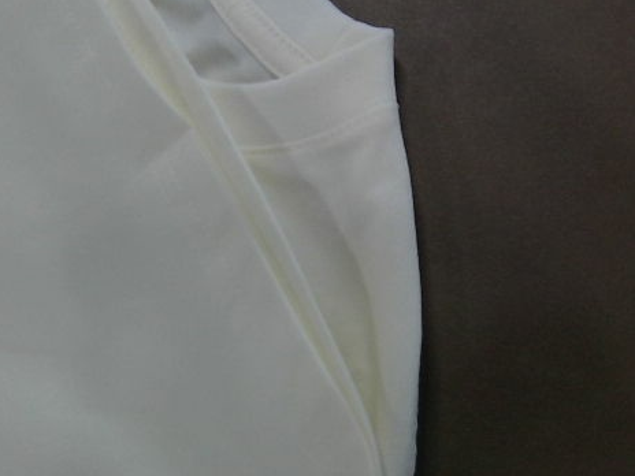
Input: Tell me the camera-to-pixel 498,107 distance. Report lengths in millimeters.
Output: 177 millimetres
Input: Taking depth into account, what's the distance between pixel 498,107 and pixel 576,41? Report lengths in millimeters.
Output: 28 millimetres
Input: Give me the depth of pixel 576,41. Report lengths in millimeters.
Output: 174 millimetres
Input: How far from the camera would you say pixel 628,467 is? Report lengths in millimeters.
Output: 157 millimetres
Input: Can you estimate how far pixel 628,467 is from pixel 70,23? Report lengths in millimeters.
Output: 206 millimetres
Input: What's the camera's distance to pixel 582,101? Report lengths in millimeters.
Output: 171 millimetres
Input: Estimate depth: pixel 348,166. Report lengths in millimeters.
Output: 180 millimetres
